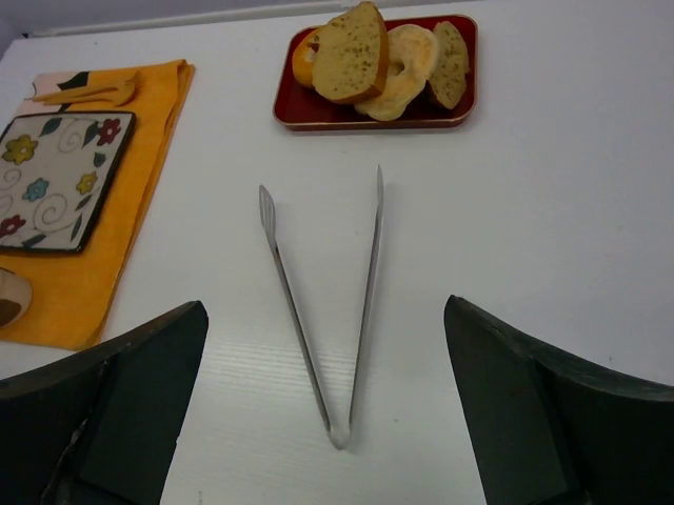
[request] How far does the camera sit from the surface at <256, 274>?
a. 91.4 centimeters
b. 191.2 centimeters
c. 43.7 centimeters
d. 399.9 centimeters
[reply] c. 43.7 centimeters
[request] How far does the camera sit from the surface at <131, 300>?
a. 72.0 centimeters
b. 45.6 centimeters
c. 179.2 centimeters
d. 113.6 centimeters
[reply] b. 45.6 centimeters
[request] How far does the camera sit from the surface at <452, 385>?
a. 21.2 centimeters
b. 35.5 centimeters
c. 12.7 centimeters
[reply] b. 35.5 centimeters
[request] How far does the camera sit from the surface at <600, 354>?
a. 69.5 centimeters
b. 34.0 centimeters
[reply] b. 34.0 centimeters
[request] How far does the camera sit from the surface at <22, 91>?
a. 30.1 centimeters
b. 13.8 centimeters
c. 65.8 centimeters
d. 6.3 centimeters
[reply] c. 65.8 centimeters
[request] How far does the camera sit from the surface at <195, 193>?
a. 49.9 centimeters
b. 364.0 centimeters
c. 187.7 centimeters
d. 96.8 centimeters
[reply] a. 49.9 centimeters
